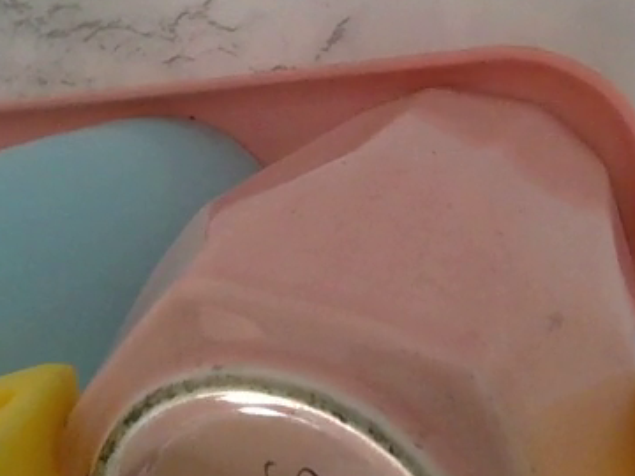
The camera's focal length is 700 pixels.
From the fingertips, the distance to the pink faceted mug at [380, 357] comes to 2.9 cm.
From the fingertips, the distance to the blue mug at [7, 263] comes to 6.7 cm.
